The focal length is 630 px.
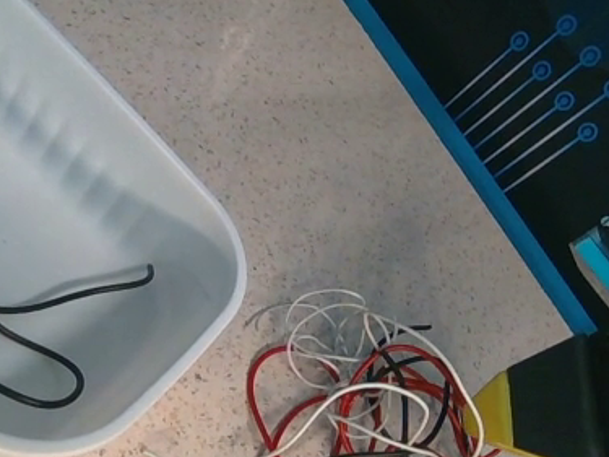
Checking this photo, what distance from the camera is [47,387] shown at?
0.26 metres

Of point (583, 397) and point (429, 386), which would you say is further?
point (429, 386)

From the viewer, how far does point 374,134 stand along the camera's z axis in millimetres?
569

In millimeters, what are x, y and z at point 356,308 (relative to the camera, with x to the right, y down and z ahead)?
(34, 54, 426)

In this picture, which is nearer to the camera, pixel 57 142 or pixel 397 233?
pixel 57 142

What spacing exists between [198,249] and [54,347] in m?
0.08

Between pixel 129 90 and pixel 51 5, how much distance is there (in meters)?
0.07

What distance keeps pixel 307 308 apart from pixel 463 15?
0.42 metres

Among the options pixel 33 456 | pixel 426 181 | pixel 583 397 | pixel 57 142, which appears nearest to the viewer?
pixel 33 456

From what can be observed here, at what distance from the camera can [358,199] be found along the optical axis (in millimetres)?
499

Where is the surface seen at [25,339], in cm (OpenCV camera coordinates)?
(-12.4, 4.9, 26.7)

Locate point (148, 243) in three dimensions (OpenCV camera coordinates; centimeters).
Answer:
(-8.1, 0.8, 32.4)

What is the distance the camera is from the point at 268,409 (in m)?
0.34

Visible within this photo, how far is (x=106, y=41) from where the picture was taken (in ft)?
1.38

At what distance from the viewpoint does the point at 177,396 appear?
30.7 centimetres

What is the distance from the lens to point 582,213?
63.9cm

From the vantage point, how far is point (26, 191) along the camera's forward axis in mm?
314

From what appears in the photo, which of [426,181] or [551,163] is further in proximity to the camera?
[551,163]

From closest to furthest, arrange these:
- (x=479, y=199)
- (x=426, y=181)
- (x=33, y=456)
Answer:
(x=33, y=456) → (x=426, y=181) → (x=479, y=199)

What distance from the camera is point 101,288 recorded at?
291mm

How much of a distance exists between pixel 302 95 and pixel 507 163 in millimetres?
258

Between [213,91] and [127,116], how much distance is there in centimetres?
16.8

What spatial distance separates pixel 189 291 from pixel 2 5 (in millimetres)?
165
